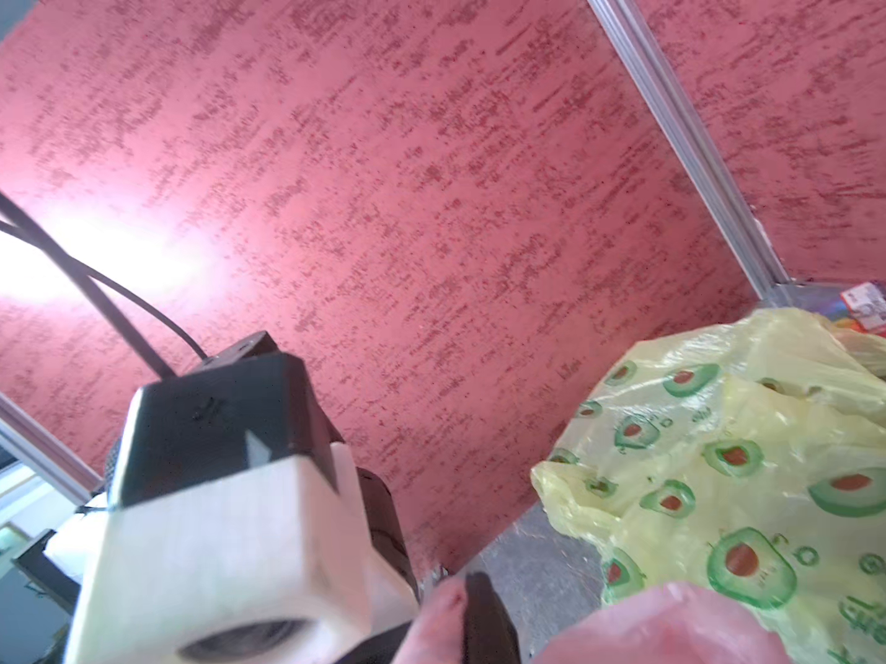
What is the lateral distance, with direction, from the gripper tips to the bag @ (x=751, y=471)? Roughly is fine.
Answer:
right by 11 inches
How much farther forward along the gripper's axis is the bag @ (x=751, y=471) than the fingertips? Roughly is fine.
Answer:
about 10 inches
